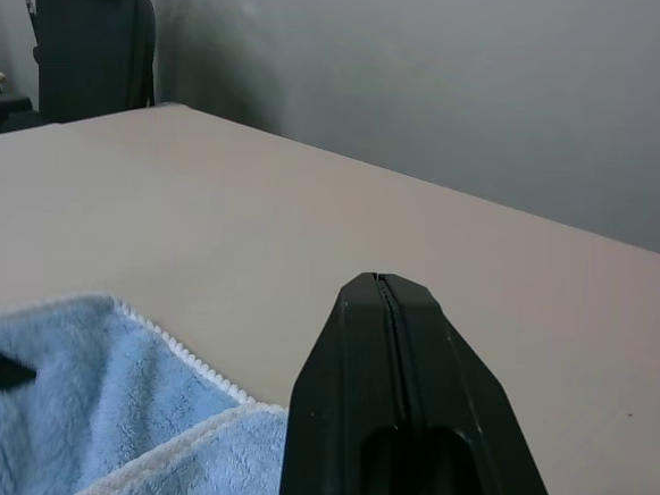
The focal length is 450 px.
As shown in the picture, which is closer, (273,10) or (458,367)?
(458,367)

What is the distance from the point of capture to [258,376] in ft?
0.790

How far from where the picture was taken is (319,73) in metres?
0.852

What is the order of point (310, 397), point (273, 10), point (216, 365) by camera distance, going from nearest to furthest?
point (310, 397) < point (216, 365) < point (273, 10)

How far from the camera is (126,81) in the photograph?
0.872 meters

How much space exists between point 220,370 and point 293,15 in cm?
78.7

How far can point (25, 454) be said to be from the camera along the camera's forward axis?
184mm

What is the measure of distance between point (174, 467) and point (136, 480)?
13 millimetres

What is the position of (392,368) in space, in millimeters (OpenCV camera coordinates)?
(9, 18, 66)

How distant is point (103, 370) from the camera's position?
0.762ft

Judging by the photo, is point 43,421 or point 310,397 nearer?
point 310,397

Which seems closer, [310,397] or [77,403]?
[310,397]

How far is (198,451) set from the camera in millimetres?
173

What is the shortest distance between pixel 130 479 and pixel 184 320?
0.131 meters

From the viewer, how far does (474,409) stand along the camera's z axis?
0.062 meters

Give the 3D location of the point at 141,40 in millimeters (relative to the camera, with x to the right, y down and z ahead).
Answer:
(-371, -408, 866)

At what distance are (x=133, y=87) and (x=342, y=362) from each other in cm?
95.9

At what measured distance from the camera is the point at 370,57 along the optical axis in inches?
32.43

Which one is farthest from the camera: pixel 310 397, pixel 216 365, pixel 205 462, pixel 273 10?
pixel 273 10

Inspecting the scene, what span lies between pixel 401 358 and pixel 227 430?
14.0 centimetres

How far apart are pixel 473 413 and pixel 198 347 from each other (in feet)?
0.727

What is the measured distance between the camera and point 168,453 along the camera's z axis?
0.552 feet

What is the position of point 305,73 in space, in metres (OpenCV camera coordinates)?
(-0.048, -0.337, 0.858)
